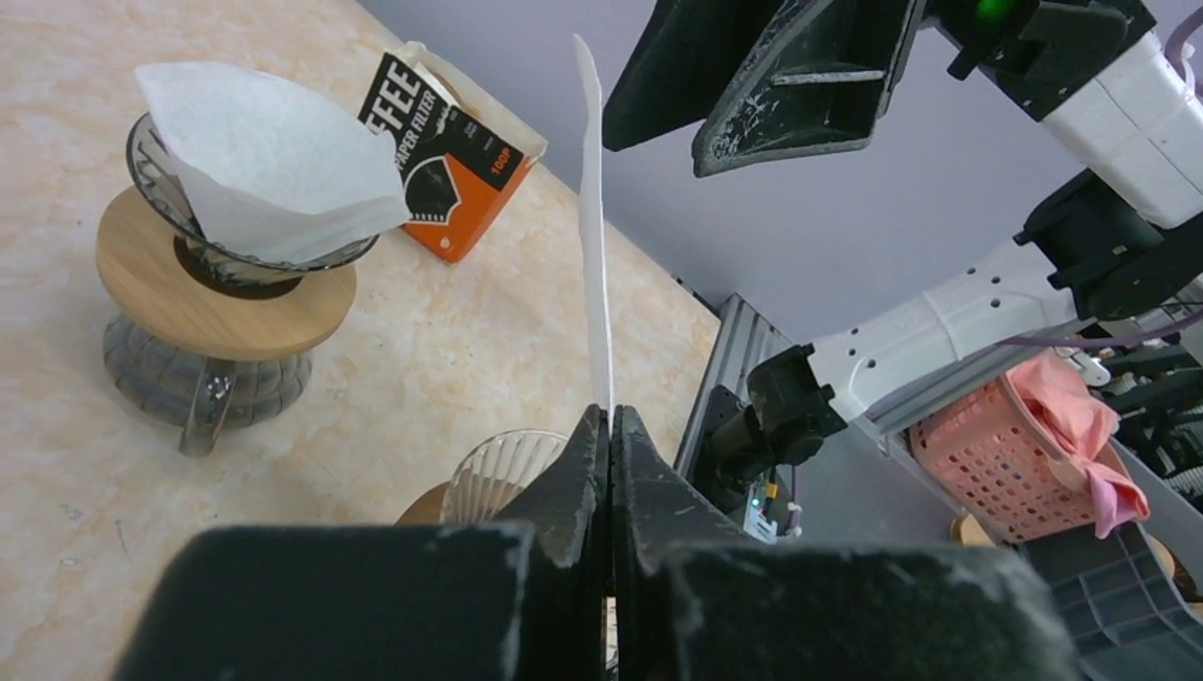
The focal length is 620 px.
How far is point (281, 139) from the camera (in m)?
0.296
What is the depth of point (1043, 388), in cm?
87.4
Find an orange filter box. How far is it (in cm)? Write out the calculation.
Location: (470, 149)
Endpoints: (364, 101), (504, 204)
Apparent size = √((504 − 364)² + (204 − 101)²) = 174 px
True size ≈ 13.9 cm
Distance = focal length × true size / apparent size = 620 × 13.9 / 174 = 49.5 cm
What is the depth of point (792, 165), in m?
0.765
